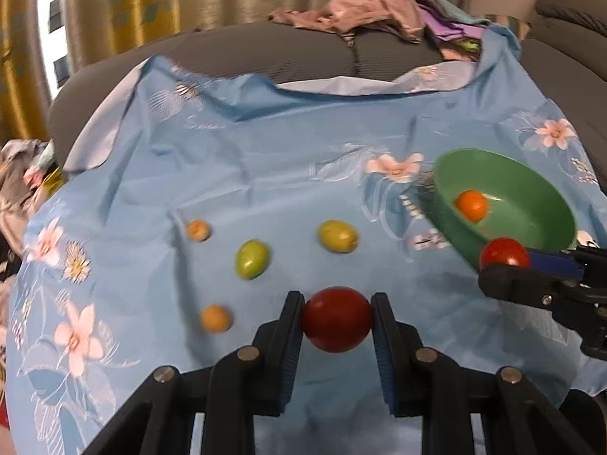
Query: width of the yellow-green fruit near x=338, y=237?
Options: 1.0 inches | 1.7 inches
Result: 1.7 inches
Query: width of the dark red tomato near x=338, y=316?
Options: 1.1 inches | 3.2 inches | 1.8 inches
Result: 1.1 inches
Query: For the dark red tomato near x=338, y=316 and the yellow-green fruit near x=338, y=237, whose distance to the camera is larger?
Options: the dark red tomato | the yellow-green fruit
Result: the yellow-green fruit
